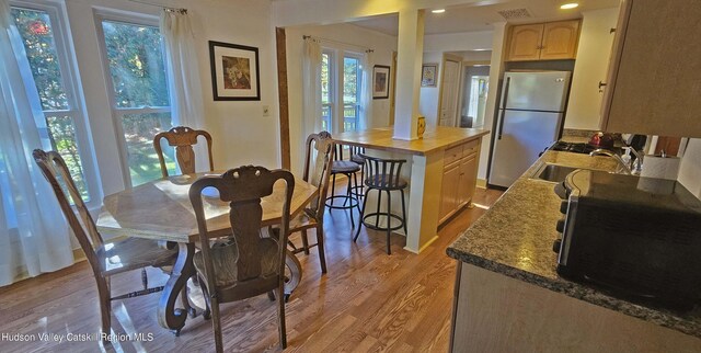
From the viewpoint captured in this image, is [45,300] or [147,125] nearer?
[45,300]

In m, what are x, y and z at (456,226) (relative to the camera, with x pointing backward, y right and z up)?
(-3.35, 1.12, -0.53)

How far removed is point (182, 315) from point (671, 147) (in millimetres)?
2661

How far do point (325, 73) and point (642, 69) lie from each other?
4.27m

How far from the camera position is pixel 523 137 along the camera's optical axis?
4.14 metres

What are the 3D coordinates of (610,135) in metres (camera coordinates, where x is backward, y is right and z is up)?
(-3.18, 2.62, 0.41)

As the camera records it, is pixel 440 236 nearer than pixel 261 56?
Yes

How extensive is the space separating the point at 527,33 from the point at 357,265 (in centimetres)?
370

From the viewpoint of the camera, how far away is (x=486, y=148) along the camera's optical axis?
4.58 metres

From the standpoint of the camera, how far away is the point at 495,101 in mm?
4332

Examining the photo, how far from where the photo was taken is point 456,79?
6.29m

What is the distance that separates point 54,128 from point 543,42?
514 centimetres

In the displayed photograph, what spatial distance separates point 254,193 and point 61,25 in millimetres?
2349

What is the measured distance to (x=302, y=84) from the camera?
422 centimetres

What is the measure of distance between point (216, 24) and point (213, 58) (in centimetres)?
34

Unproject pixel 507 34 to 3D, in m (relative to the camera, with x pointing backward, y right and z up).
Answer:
(-4.18, 2.08, 1.87)

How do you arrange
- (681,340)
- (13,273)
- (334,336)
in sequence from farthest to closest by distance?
(13,273) → (334,336) → (681,340)

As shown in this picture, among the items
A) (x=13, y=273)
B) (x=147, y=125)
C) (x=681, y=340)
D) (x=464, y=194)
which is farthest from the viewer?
(x=464, y=194)

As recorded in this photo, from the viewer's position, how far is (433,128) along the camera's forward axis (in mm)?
3988

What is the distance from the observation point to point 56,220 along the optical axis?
238 centimetres

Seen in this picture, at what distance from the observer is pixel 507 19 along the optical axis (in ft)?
12.9

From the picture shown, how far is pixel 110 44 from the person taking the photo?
8.76 ft

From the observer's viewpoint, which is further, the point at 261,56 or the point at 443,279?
the point at 261,56
